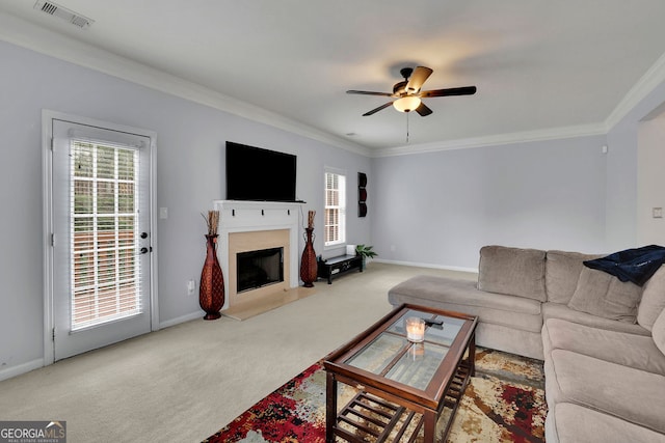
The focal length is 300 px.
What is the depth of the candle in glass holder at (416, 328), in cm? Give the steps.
Edges: (415, 317), (415, 342)
Actual span ≈ 17.0 cm
Span in pixels = 342 − 317 = 25 px
Depth = focal length × actual span / span in pixels = 300 × 17.0 / 25 = 204.0 cm
